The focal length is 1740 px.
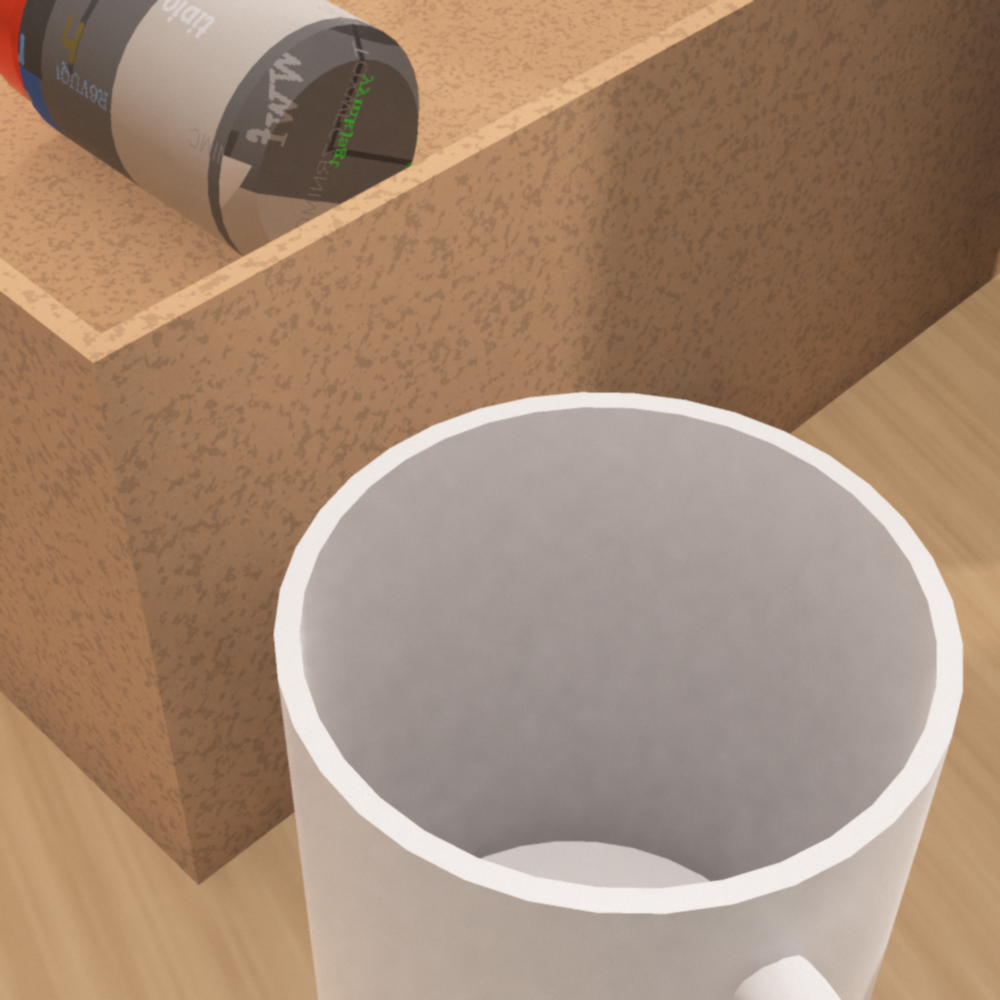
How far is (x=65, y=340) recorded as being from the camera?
0.226m

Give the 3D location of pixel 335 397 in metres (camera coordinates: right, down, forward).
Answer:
(-0.025, -0.016, 0.263)

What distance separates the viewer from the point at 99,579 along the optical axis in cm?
26.3

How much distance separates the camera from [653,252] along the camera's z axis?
0.309 meters

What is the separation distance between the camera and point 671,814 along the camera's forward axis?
0.297 metres

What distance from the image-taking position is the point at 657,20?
51.8cm

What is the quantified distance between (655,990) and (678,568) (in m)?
0.079

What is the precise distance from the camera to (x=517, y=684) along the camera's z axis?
27.6cm

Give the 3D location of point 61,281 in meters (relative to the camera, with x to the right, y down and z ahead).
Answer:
(-0.107, -0.053, 0.425)

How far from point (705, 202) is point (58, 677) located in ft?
0.468

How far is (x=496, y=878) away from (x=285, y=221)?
0.250 meters

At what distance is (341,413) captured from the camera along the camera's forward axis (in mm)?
266

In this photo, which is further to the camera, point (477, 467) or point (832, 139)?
point (832, 139)

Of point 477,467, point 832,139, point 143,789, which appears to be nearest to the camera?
point 477,467

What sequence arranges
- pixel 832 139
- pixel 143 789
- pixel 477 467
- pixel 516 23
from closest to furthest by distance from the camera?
pixel 477 467, pixel 143 789, pixel 832 139, pixel 516 23

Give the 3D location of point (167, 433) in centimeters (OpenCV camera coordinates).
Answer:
(-4.6, -0.9, 24.0)

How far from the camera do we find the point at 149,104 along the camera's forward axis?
1.315ft

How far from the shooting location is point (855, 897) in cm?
19.5

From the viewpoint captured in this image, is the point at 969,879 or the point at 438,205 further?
the point at 969,879

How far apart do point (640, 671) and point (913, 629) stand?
6.5 cm

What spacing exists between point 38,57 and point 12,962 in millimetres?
229

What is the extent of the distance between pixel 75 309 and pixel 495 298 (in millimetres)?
171

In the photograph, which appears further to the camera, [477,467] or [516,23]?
[516,23]
